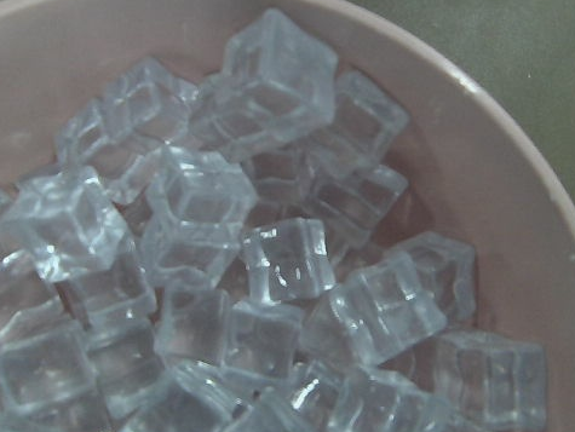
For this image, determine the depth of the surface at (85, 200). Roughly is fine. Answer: Somewhere near 16 centimetres.
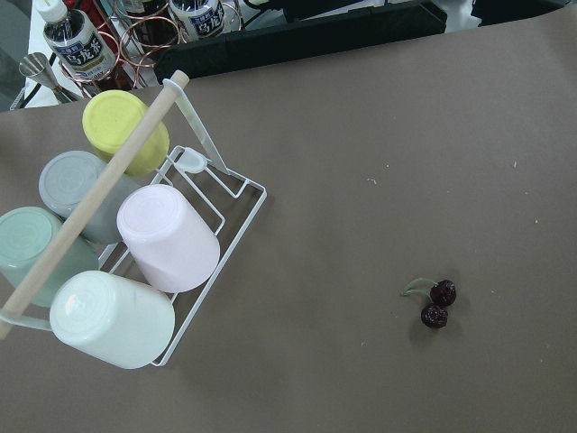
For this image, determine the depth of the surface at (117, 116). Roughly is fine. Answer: Somewhere near 36 centimetres.
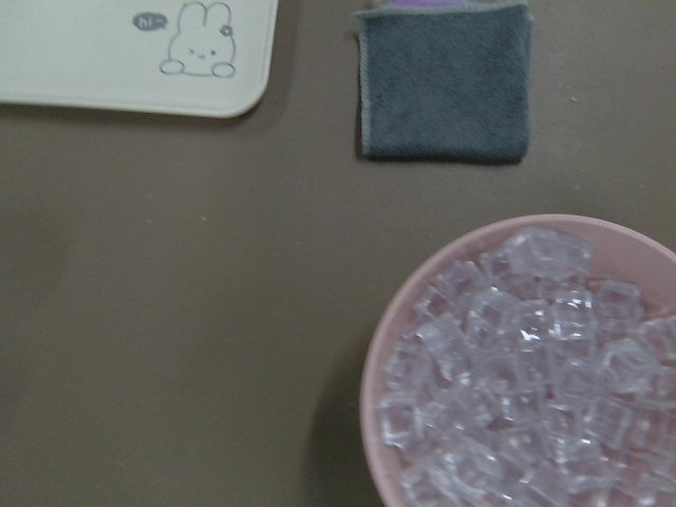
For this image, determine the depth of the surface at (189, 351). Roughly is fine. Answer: Somewhere near 36 centimetres.
